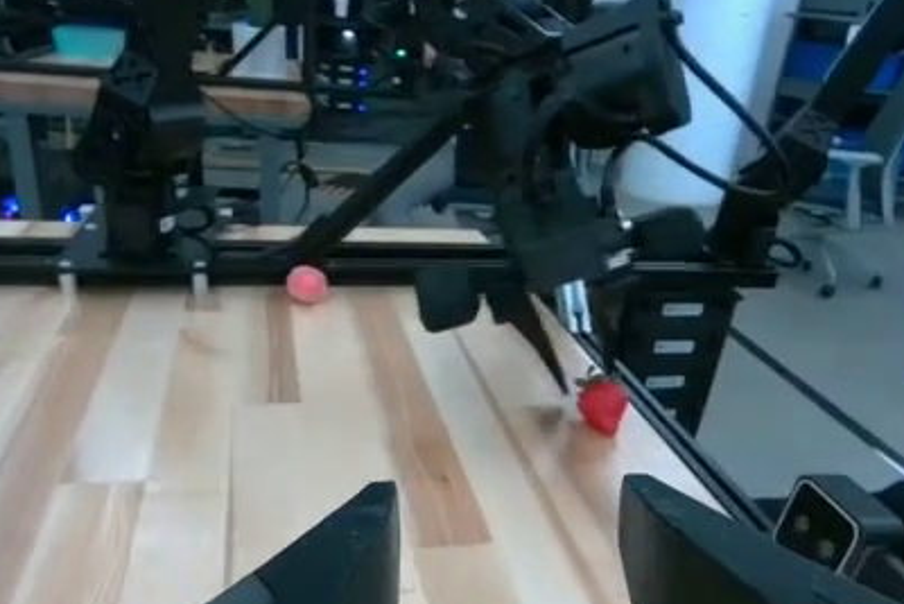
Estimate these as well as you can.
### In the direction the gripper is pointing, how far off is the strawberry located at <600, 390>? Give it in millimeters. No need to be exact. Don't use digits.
Three hundred seventy-four millimetres

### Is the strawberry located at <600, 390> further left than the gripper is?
Nope

